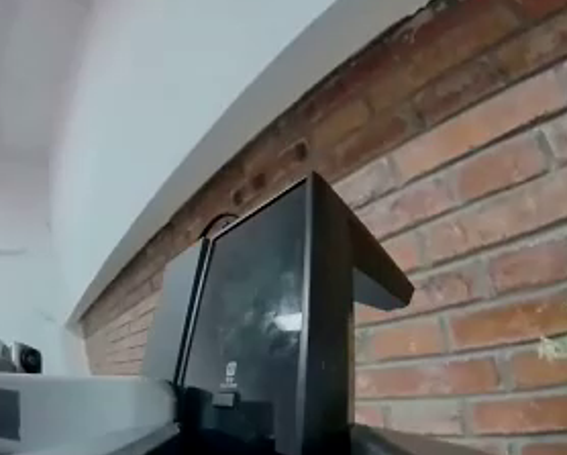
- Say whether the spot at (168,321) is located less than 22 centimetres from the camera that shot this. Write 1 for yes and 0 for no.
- 1
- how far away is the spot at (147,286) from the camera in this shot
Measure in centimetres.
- 106 centimetres
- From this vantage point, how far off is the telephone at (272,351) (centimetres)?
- 9 centimetres
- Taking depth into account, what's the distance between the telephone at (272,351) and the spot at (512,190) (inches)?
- 15 inches
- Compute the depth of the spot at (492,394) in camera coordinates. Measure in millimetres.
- 310 millimetres
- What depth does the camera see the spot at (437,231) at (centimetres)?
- 39 centimetres
